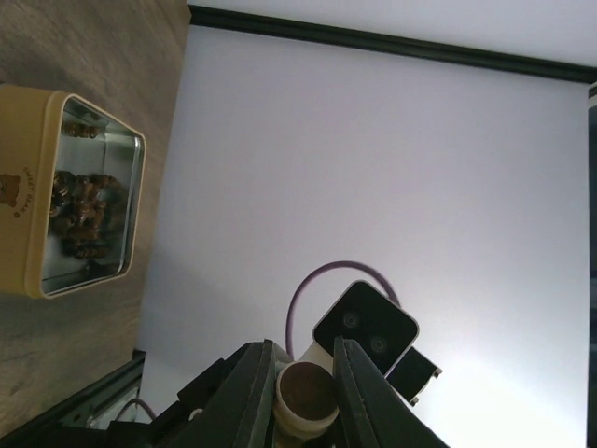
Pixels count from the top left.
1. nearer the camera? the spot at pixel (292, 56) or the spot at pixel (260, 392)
spot at pixel (260, 392)
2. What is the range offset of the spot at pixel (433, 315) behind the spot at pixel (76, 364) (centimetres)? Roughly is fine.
30
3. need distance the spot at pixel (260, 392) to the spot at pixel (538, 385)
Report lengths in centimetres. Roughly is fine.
94
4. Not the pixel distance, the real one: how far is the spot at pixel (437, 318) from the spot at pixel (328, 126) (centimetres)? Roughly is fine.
48
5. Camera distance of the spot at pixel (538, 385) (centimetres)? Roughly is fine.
78
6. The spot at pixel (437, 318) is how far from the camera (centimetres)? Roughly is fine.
78
